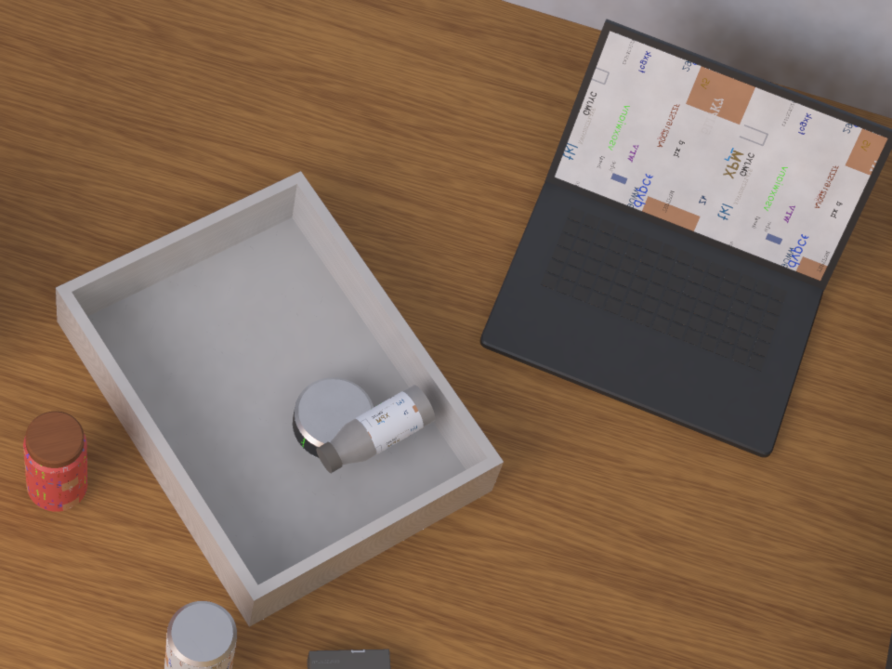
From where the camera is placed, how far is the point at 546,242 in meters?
2.38

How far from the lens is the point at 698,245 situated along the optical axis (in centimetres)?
241.1

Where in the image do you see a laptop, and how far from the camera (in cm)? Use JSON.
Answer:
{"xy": [686, 238], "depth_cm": 241.3}

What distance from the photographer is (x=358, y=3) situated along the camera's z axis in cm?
251.6

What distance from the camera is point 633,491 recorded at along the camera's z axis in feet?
7.44

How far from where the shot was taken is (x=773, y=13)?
8.008 feet

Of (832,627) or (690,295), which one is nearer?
(832,627)

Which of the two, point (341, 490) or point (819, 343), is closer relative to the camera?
point (341, 490)

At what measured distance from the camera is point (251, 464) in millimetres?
2217

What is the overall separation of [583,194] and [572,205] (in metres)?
0.02

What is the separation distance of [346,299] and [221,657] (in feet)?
1.60

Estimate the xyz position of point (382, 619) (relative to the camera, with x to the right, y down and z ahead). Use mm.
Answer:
(-65, 291, 2161)

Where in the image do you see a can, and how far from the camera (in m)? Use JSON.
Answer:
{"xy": [201, 637], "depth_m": 1.997}

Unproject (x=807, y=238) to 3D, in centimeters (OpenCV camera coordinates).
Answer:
(40.8, -10.8, 238.0)

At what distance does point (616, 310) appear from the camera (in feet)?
7.72

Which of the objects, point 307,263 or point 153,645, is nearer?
point 153,645

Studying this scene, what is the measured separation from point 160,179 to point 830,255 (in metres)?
0.76

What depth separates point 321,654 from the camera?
6.901ft

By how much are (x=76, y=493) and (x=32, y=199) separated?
373 mm
